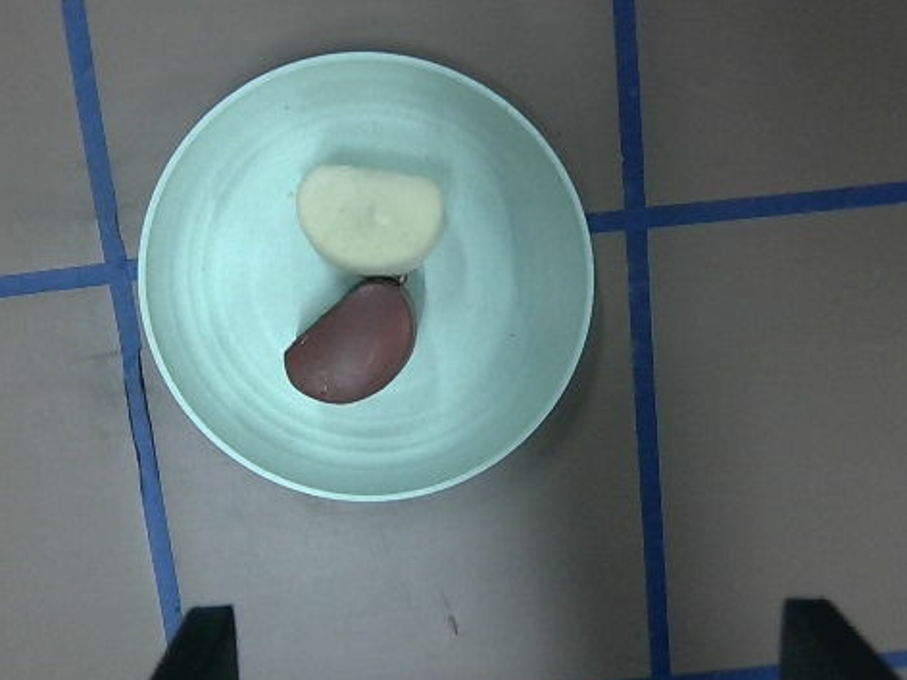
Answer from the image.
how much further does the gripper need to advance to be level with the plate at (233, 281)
Still 25.8 centimeters.

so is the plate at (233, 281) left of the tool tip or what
Yep

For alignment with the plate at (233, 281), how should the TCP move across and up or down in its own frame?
You'd move 10.6 centimeters to the left and 4.1 centimeters up.

